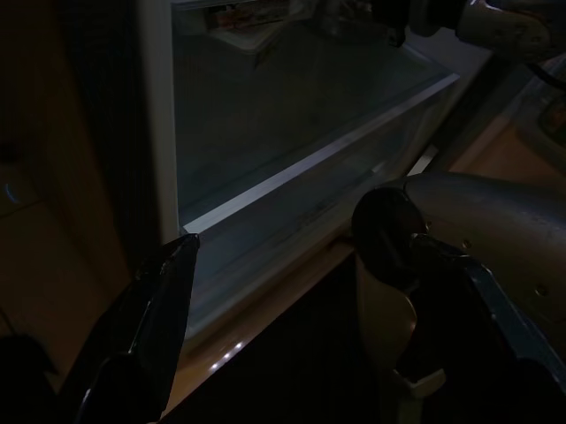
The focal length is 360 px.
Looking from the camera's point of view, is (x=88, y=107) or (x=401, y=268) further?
(x=401, y=268)

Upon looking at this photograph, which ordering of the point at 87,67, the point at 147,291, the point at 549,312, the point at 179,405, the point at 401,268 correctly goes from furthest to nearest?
the point at 179,405, the point at 401,268, the point at 549,312, the point at 87,67, the point at 147,291

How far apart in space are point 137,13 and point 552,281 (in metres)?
0.249

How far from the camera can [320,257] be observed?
644mm

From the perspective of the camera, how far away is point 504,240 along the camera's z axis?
0.765 ft

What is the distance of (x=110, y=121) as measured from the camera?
0.539 feet

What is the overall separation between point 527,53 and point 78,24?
28.0cm

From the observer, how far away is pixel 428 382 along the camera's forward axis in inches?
14.03

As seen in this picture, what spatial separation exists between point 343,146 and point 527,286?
0.223 m

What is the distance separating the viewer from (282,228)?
0.510m

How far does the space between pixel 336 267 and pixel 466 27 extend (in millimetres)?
453

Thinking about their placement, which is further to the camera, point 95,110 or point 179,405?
point 179,405

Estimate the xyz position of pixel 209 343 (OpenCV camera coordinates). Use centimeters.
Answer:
(-11.4, 19.1, 51.5)

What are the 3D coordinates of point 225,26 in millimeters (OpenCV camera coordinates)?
(-57, -170, 330)

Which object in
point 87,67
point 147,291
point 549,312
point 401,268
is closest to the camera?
point 147,291

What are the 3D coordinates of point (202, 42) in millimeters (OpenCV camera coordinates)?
(-81, -159, 339)

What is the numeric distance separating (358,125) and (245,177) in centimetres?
15.9

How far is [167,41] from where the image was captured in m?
0.134

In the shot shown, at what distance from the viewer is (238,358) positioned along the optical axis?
521mm

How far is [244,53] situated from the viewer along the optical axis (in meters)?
0.370

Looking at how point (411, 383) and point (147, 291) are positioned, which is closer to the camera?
point (147, 291)

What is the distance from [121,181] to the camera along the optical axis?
0.197 metres

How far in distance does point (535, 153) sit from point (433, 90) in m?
0.158
